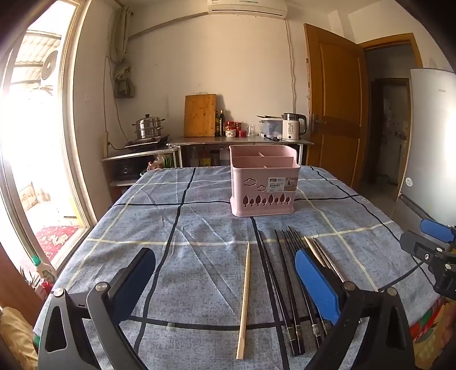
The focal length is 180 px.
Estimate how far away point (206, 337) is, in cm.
14.9
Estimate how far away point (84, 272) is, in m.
0.212
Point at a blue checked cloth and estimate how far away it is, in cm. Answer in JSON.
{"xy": [177, 228], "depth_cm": 34.1}
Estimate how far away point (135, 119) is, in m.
1.549
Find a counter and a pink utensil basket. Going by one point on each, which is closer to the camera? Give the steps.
Counter: pixel (239, 140), depth ≈ 138.8 cm
Pink utensil basket: pixel (264, 182), depth ≈ 35.4 cm
Depths: 35.4 < 138.8
Answer: pink utensil basket
